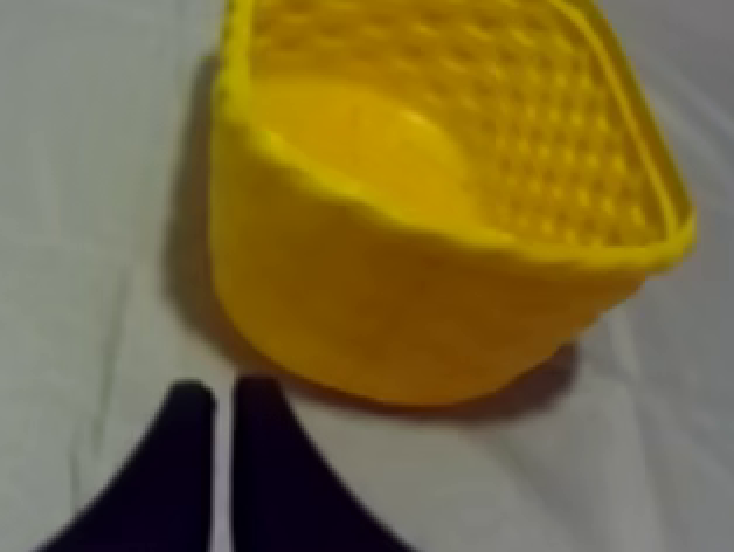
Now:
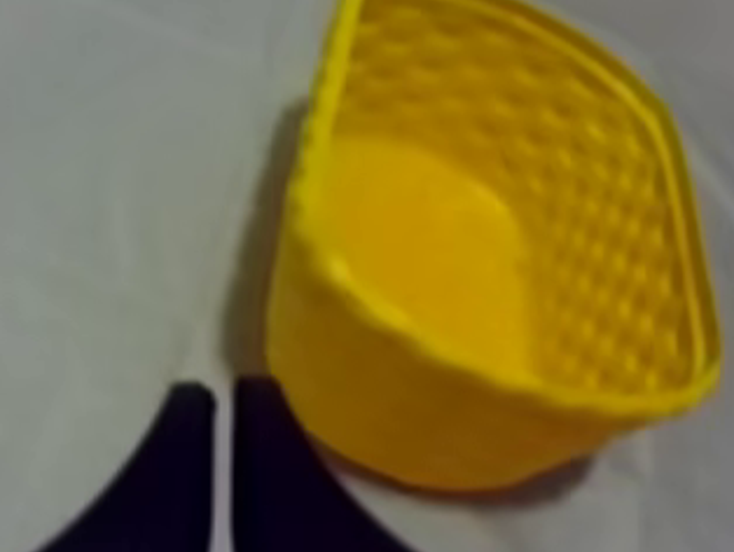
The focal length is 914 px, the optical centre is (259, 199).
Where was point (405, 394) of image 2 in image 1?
[368, 279]
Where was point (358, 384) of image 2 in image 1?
[316, 280]
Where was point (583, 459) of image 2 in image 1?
[567, 357]
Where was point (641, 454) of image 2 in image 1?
[624, 356]
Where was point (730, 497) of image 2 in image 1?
[724, 390]
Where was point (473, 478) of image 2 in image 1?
[454, 382]
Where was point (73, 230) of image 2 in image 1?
out of view
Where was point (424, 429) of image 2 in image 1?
[394, 323]
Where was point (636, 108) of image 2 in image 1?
[560, 5]
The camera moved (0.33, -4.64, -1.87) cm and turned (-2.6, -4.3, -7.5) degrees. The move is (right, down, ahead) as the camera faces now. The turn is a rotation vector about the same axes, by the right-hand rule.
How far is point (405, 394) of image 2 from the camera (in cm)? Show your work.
Same point in image 1: (368, 279)
Lens distortion: small
Corrected for the turn = (368, 279) rotated by (2.6, 4.3, 7.5) degrees = (429, 256)
Parallax in y = 256 - 394 = -138 px
Pixels from centre = 256 - 199 = 57 px
Depth = (focal length * move down - pixels from centre * move ahead) / parallax = (914 * (-4.64) - 57 * (-1.87)) / (-138) = (-4240.96 - (-106.59)) / (-138) = -4134.37 / (-138) = 30.0 cm
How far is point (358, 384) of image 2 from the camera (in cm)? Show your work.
Same point in image 1: (316, 280)
Lens distortion: small
Corrected for the turn = (316, 280) rotated by (2.6, 4.3, 7.5) degrees = (376, 250)
Parallax in y = 250 - 384 = -134 px
Pixels from centre = 250 - 199 = 51 px
Depth = (focal length * move down - pixels from centre * move ahead) / parallax = (914 * (-4.64) - 51 * (-1.87)) / (-134) = (-4240.96 - (-95.37)) / (-134) = -4145.59 / (-134) = 30.9 cm
